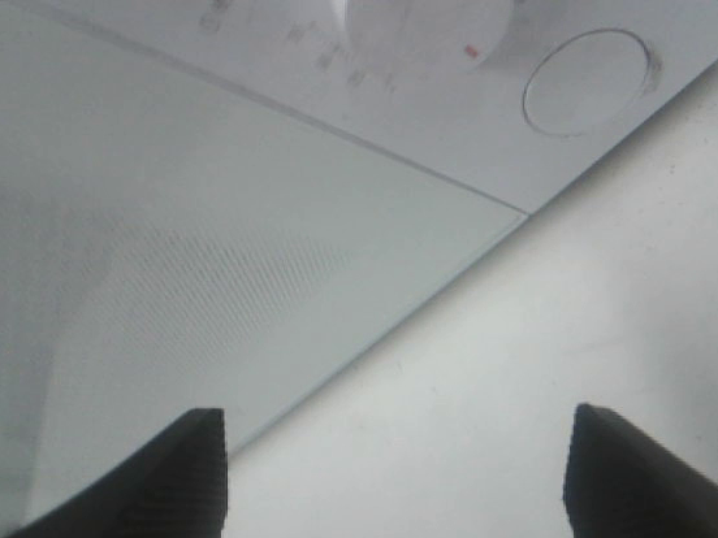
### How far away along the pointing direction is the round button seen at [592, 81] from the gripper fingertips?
Something like 7.6 centimeters.

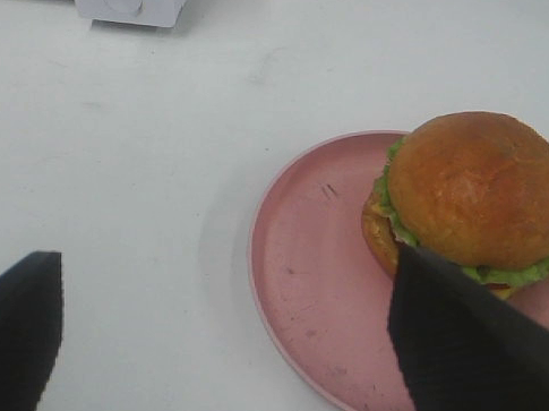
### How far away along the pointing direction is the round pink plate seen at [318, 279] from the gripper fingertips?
Something like 21.2 centimeters.

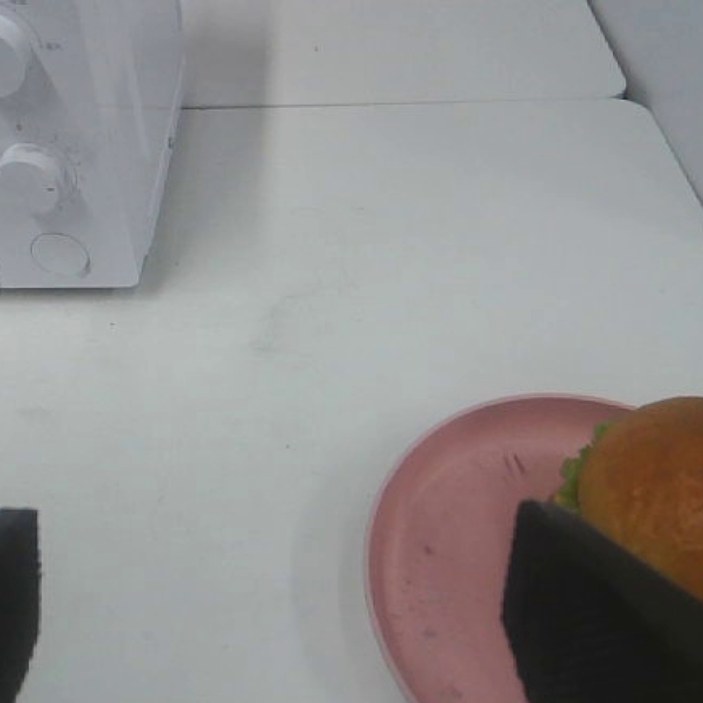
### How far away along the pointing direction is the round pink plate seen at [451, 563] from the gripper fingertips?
Something like 23.1 centimeters.

